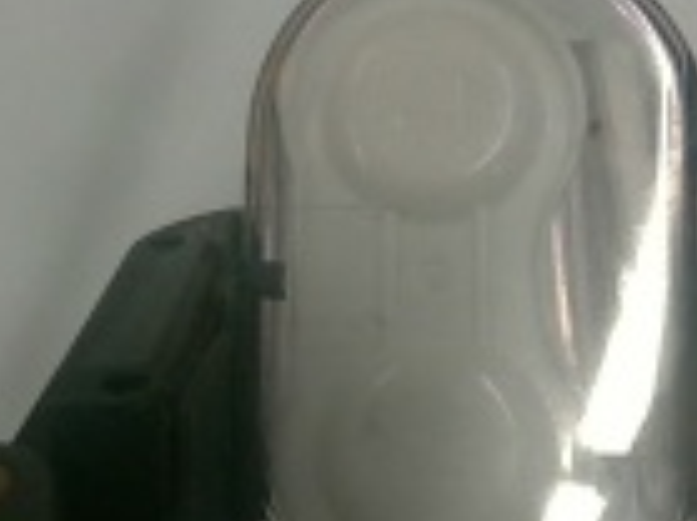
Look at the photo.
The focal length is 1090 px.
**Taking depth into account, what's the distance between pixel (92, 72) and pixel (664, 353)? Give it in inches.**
approx. 6.0in

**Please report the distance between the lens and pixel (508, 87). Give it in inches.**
approx. 3.2in

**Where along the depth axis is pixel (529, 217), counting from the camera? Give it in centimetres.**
approx. 7.9cm

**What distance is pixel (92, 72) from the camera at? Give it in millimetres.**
approx. 209mm

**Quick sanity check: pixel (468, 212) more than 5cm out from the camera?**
yes

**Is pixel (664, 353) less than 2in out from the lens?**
no

